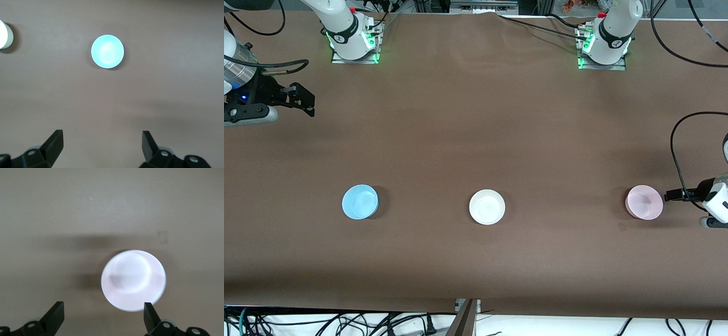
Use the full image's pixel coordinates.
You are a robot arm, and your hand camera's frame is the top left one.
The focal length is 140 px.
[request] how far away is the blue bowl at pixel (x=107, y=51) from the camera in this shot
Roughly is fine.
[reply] Somewhere near 21 inches.
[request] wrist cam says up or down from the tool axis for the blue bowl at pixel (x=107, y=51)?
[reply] Up in the wrist-cam view.
